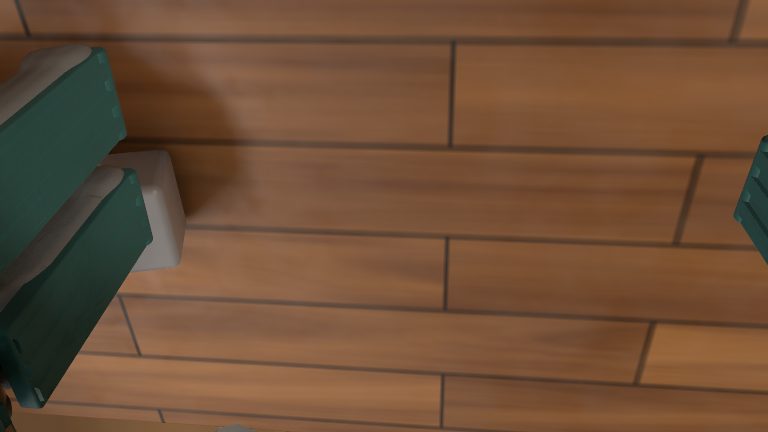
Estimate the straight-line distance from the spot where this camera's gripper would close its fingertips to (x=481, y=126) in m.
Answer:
0.23

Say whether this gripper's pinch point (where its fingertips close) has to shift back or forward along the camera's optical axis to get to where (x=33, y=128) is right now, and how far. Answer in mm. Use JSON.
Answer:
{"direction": "back", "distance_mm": 30}

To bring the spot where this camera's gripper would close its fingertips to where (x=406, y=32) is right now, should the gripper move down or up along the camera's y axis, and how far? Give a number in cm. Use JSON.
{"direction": "up", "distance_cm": 7.9}

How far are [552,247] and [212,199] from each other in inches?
7.99

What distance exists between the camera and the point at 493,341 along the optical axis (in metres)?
0.44

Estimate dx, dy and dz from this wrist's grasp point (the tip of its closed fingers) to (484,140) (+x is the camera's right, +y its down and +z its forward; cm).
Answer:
(4.4, -3.0, 22.4)

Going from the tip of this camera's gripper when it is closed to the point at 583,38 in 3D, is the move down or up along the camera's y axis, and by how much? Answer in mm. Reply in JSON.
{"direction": "up", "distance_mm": 74}

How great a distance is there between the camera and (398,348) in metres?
0.46

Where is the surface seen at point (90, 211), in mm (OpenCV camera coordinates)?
(-55, -1, 125)

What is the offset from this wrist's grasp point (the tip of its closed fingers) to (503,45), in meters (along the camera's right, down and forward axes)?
(0.049, -0.072, 0.193)

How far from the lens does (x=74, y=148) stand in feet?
0.38

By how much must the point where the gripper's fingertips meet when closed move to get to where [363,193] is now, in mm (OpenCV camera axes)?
(-21, -2, 252)

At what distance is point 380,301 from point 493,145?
13.4 cm

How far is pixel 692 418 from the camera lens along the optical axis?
18.33 inches

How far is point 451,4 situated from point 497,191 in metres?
0.11

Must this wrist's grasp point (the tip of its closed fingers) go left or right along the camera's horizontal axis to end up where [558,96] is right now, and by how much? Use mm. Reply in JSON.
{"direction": "right", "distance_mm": 79}

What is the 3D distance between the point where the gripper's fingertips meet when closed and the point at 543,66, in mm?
218

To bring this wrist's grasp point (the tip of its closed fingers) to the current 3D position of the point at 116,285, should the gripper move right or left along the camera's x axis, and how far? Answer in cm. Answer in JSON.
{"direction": "left", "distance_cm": 6.2}

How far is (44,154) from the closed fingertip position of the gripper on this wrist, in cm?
6.8

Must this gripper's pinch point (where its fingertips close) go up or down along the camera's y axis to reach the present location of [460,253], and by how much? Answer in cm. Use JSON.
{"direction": "down", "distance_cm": 3.3}
